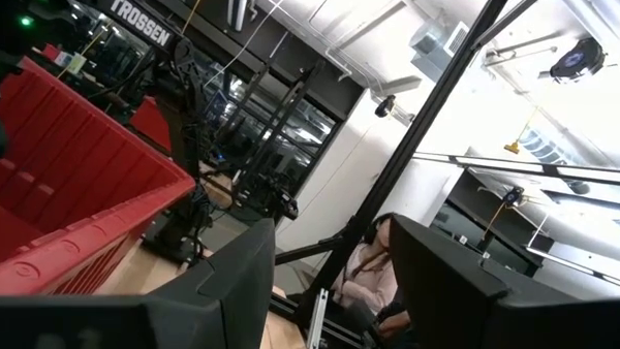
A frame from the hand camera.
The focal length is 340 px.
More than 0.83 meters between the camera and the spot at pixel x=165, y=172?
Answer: No.
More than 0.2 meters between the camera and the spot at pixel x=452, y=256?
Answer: No.
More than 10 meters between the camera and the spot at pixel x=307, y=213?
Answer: No.
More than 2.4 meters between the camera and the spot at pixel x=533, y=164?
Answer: Yes.
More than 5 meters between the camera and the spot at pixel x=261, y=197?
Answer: No.
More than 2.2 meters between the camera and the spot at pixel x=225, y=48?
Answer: Yes.
